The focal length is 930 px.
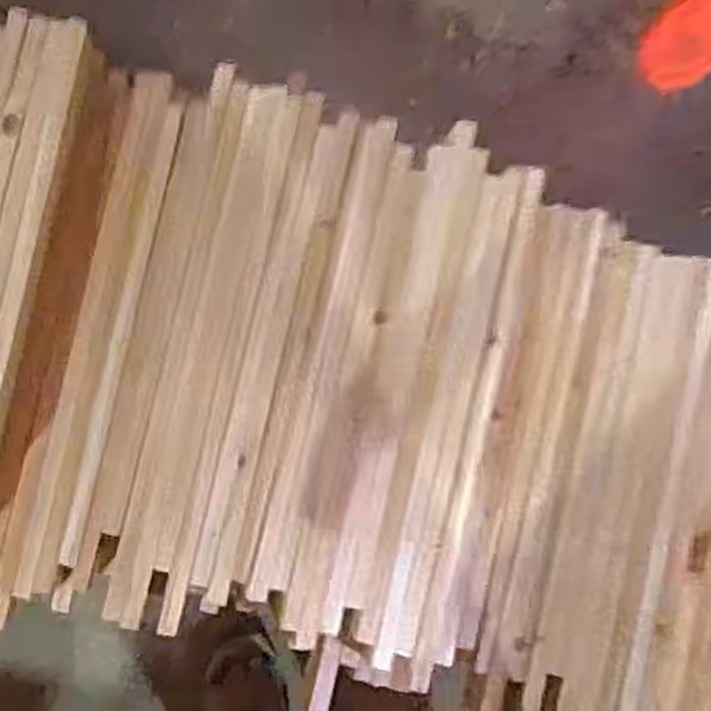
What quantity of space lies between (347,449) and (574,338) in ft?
0.905

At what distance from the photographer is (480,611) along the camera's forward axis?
0.981 meters

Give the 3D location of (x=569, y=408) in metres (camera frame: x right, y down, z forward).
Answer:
(0.212, 0.055, 1.011)

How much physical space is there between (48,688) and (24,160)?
686 millimetres

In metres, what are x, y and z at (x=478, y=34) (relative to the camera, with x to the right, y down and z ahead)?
(0.156, -0.432, 1.310)

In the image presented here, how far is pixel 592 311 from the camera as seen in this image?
102.9 cm

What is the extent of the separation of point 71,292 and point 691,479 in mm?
663

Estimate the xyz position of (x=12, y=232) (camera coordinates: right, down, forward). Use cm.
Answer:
(-31.8, -11.5, 81.8)

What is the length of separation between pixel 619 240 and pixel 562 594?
1.224 ft

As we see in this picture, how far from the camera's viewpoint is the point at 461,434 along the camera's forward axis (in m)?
0.934

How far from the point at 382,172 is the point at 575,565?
447mm

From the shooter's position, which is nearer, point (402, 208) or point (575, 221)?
point (402, 208)

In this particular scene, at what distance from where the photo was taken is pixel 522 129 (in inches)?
53.78

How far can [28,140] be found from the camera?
82.5 centimetres

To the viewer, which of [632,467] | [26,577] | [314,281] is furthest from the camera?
[632,467]

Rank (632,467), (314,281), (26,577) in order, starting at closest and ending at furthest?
(26,577) → (314,281) → (632,467)

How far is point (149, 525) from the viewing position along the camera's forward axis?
86.8 cm

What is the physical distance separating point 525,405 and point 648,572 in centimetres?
21.0

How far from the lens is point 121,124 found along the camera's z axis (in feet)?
3.009

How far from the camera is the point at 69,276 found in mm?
880

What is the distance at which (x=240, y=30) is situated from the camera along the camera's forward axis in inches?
52.64

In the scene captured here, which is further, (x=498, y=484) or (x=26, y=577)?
(x=498, y=484)
